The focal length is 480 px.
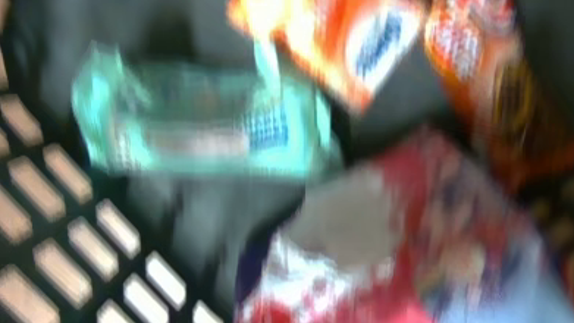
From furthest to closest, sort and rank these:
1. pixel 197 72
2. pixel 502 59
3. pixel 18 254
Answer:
pixel 197 72
pixel 502 59
pixel 18 254

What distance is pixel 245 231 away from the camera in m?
0.26

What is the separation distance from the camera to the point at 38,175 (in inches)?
8.68

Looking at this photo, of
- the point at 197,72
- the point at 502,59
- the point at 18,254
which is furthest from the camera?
the point at 197,72

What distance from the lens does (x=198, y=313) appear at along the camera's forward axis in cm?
24.5

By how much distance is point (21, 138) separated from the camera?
225 millimetres

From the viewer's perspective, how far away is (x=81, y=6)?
242 millimetres

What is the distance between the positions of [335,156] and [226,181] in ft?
0.20

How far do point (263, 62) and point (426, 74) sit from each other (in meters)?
0.08

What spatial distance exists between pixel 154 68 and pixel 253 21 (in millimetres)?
51

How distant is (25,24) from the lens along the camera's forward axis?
0.791ft

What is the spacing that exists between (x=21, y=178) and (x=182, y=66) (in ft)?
0.28

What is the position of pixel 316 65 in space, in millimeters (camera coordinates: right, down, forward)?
(14, -44, 225)

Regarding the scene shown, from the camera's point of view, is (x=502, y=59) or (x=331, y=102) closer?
(x=502, y=59)

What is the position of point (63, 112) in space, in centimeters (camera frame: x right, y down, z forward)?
(-11.3, -2.4, 25.1)

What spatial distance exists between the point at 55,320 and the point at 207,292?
0.298ft

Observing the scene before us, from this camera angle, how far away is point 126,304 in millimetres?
213

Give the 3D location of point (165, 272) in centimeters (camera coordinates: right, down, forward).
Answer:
(-6.2, 5.7, 24.4)

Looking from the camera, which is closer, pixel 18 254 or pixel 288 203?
pixel 18 254

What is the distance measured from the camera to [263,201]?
255 millimetres

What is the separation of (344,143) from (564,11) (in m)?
0.12

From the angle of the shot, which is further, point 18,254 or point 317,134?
point 317,134

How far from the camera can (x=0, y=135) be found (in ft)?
0.71
